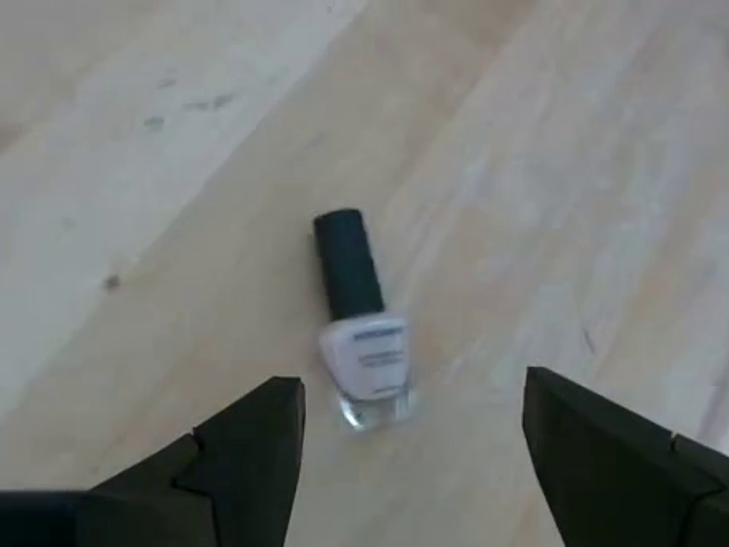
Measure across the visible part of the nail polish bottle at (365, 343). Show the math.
Actual size ~ 6.4 cm
Edge pixels: (331, 213), (386, 422)
Size in the image = sqrt((386 - 331)**2 + (422 - 213)**2) = 216 px
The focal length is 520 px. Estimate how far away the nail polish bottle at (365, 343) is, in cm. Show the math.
Distance from the camera = focal length * actual size / size in the image = 520 * 6.4 / 216 = 15.4 cm
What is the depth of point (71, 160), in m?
0.145
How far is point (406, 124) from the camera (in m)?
0.177
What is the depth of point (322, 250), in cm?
15.4
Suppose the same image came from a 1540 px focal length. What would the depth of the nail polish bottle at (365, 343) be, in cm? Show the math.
Distance from the camera = focal length * actual size / size in the image = 1540 * 6.4 / 216 = 45.6 cm
